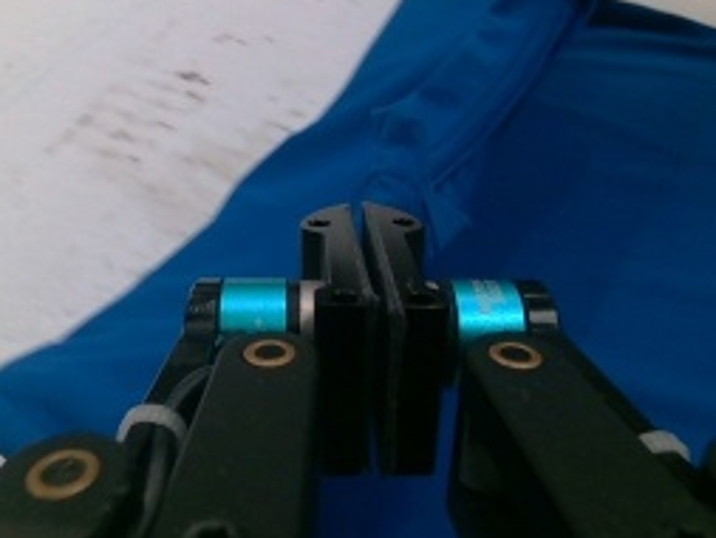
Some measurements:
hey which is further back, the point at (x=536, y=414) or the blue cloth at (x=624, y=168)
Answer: The blue cloth at (x=624, y=168) is deeper.
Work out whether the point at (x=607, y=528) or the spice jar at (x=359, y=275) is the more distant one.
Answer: I don't see the spice jar anywhere in the frame.
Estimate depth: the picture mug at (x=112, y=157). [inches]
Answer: This image doesn't seem to have a picture mug in it.
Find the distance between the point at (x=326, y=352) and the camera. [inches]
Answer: Approximately 3.4 inches.
